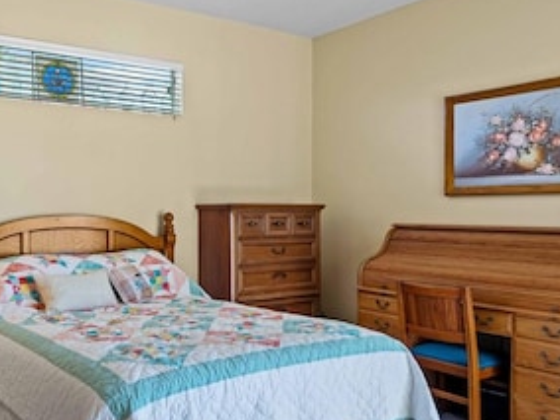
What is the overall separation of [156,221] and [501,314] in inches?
88.7

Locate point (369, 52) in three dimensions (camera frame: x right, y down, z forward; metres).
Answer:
(0.65, -1.24, 4.85)

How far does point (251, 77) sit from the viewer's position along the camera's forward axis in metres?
4.86

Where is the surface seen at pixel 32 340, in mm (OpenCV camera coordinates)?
(-1077, 570, 2382)

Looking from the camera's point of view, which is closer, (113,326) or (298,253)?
(113,326)

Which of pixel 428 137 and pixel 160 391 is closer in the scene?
pixel 160 391

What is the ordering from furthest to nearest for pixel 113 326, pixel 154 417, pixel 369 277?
1. pixel 369 277
2. pixel 113 326
3. pixel 154 417

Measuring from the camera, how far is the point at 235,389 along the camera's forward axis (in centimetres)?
207

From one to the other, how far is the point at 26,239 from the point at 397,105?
9.40ft

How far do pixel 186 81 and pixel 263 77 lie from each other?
30.6 inches

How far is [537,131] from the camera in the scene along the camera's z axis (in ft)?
12.9

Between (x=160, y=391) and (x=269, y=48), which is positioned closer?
(x=160, y=391)

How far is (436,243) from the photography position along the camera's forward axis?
163 inches

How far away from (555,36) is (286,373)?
2770 millimetres

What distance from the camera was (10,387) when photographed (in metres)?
2.32

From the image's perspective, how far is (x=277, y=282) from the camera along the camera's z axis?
4.39m

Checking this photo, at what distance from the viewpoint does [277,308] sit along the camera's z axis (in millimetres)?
4368

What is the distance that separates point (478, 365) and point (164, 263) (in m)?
1.86

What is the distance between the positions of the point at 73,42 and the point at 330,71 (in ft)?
7.41

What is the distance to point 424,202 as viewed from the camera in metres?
4.48

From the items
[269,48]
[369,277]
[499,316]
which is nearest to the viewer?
[499,316]

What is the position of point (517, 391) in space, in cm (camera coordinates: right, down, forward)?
(119, 95, 342)

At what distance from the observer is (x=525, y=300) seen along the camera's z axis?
342 cm
